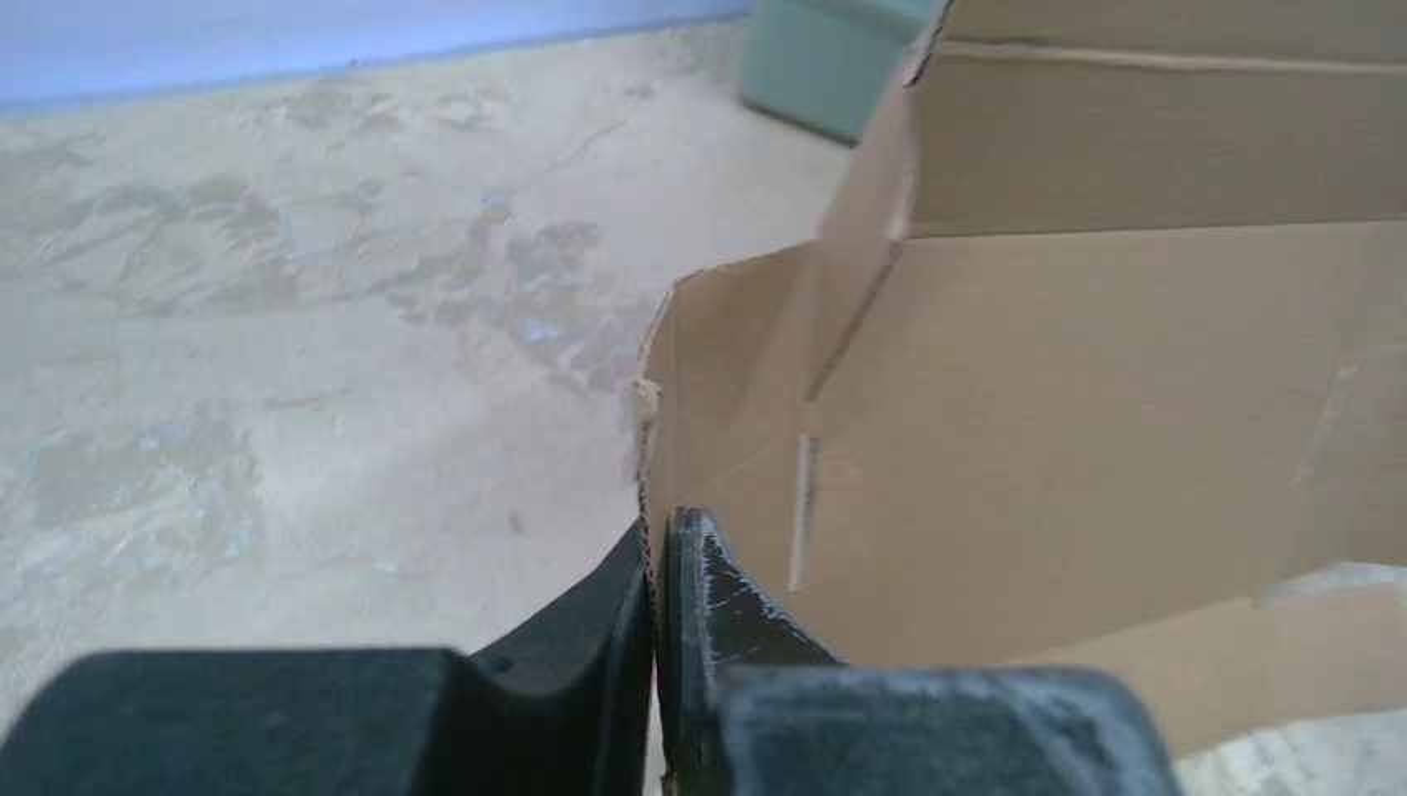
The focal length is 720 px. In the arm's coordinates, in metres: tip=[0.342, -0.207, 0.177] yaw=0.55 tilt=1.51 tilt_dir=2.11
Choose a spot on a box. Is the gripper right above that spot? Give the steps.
Box: at (1022, 410)
Going straight down, the gripper lands at: (609, 723)
Gap right in the image ≈ 0.132 m
Gap up in the image ≈ 0.085 m
Image right, in the arm's axes = (cos(yaw), sin(yaw)) = (cos(0.55), sin(0.55)) = (0.853, 0.523)
Image up, in the arm's axes = (-sin(yaw), cos(yaw)) = (-0.523, 0.853)
Move = gap right × image right + gap up × image up = 0.132 × (0.853, 0.523) + 0.085 × (-0.523, 0.853) = (0.068, 0.142) m
Target = tip + move = (0.342, -0.207) + (0.068, 0.142) = (0.410, -0.065) m
Distance to move = √(0.068² + 0.142²) = 0.157 m
Lined up (within 0.02 m)? 0.157 ≥ 0.02, so no
